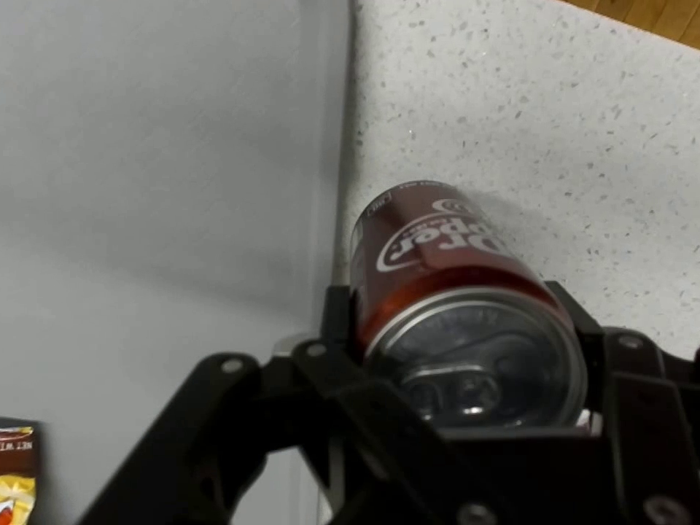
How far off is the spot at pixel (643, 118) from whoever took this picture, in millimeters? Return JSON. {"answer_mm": 231}
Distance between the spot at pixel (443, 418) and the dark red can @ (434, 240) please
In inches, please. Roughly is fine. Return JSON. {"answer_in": 2}
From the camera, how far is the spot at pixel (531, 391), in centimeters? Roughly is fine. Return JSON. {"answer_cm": 14}
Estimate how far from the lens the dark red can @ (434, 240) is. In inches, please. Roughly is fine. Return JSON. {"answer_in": 6}
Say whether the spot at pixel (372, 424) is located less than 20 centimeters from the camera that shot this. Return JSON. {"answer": true}
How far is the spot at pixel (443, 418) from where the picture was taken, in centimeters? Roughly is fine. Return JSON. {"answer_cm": 14}
